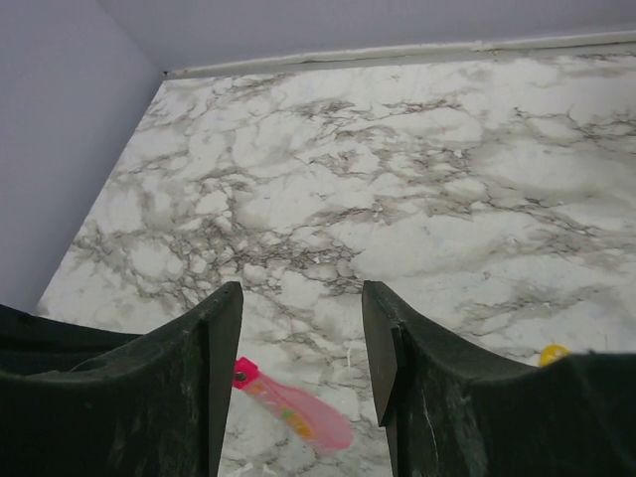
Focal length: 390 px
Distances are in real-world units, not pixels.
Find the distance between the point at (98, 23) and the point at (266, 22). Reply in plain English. Straight-line distance, the point at (98, 23) to the point at (266, 22): 32.6 cm.
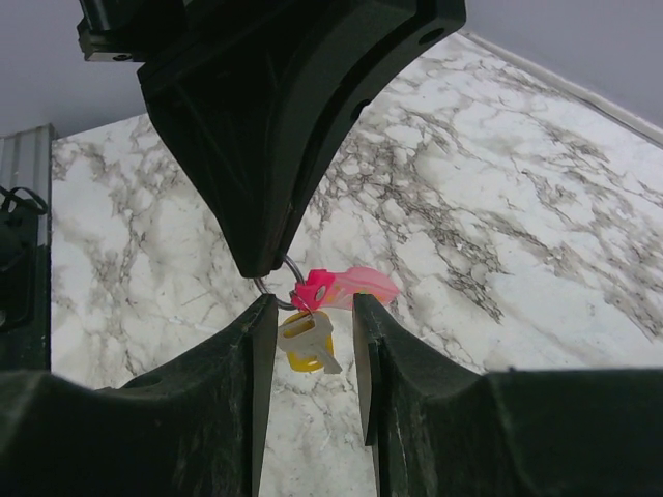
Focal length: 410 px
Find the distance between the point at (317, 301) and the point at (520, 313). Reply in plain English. Straight-line distance, the point at (317, 301) to the point at (520, 313): 26.0 cm.
